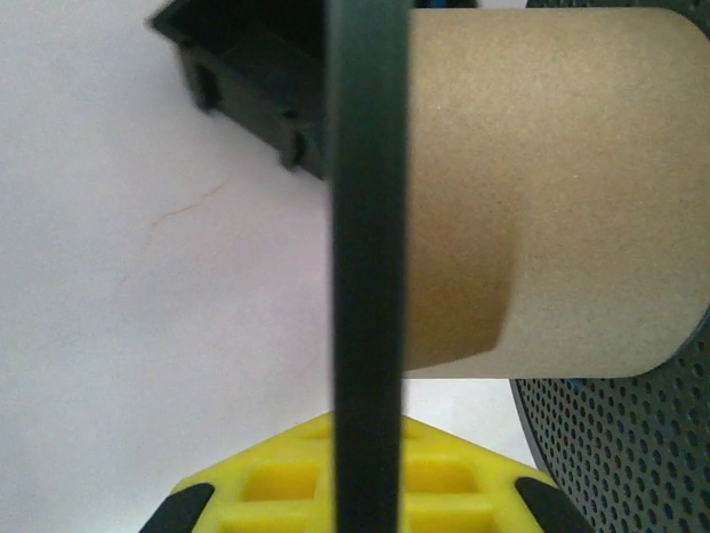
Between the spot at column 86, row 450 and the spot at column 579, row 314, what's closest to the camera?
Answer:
spot at column 579, row 314
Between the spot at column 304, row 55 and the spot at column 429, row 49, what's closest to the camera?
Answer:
spot at column 429, row 49
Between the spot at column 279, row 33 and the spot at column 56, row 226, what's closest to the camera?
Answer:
spot at column 56, row 226
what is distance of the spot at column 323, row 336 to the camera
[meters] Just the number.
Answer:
0.354
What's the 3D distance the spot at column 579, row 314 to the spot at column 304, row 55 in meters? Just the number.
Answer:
0.400
